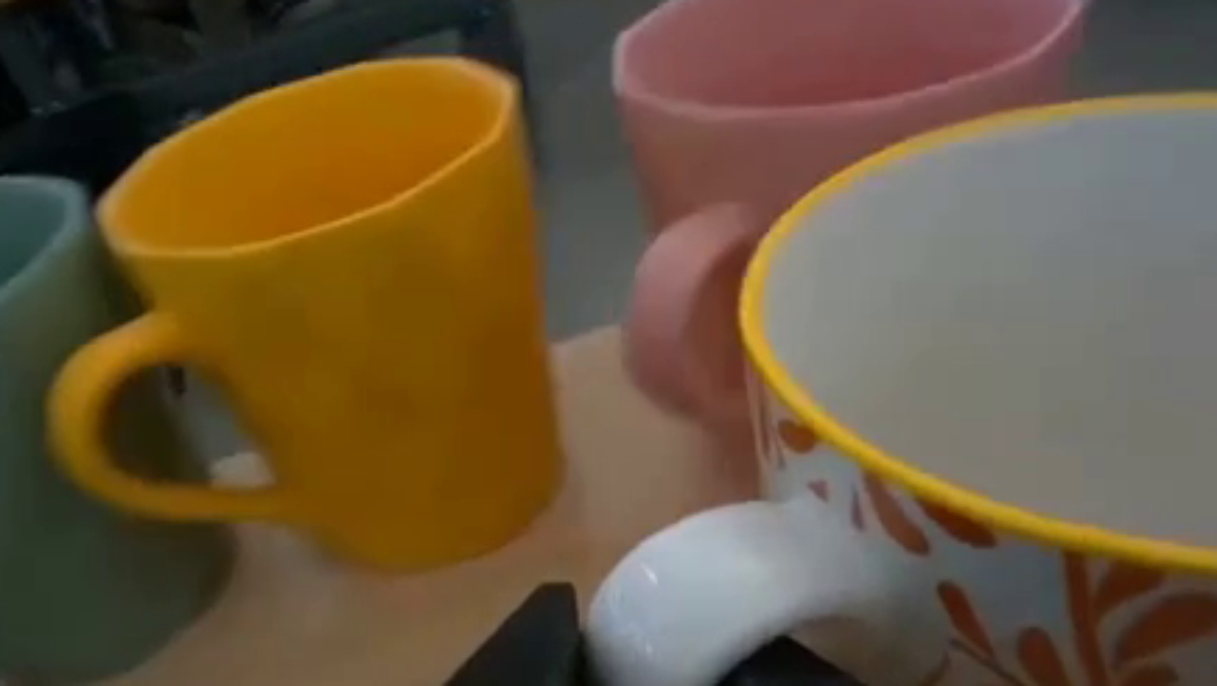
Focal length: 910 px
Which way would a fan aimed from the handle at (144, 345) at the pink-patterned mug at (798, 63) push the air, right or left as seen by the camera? right
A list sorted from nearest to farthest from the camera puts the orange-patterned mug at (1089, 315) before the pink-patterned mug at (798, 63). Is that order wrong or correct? correct
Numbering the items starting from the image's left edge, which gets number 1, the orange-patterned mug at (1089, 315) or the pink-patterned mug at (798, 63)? the pink-patterned mug
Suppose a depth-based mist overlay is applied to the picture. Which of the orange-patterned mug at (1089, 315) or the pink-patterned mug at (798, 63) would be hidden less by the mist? the orange-patterned mug
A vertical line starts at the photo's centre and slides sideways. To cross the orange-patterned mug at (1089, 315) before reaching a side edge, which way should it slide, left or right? right
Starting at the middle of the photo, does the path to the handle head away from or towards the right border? away from
